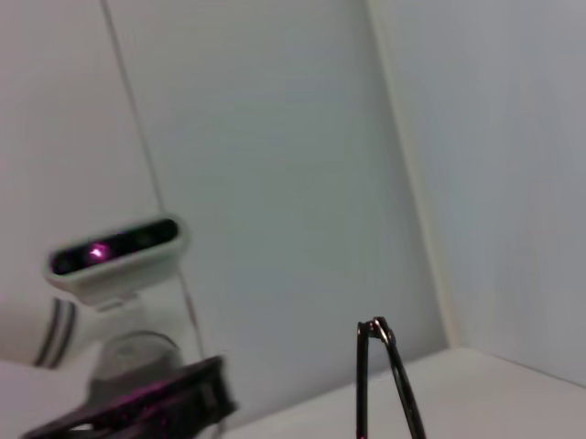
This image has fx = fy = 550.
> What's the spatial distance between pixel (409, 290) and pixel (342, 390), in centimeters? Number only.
18.5
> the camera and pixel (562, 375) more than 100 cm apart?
no
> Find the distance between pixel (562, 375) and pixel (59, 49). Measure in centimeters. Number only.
74.7
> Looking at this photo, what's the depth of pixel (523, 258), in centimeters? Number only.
69.1
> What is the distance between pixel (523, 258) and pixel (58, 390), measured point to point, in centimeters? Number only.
61.6
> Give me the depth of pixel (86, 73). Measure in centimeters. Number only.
71.7
